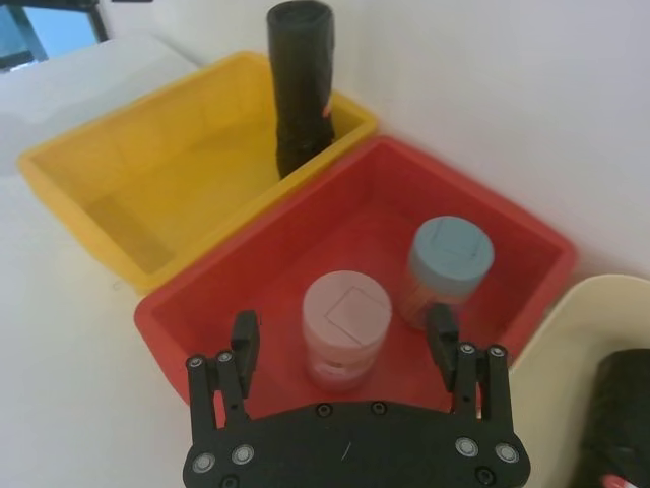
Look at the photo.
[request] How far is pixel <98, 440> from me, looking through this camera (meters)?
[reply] Roughly 0.257 m.
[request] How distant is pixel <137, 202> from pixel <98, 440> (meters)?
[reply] Roughly 0.204 m.
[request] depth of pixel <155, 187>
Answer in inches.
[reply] Roughly 15.1 in.
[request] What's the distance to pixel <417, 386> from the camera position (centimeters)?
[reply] Roughly 27.9 cm.
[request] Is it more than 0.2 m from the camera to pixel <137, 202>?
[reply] Yes.
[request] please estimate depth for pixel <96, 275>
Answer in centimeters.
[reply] Roughly 32.8 cm.
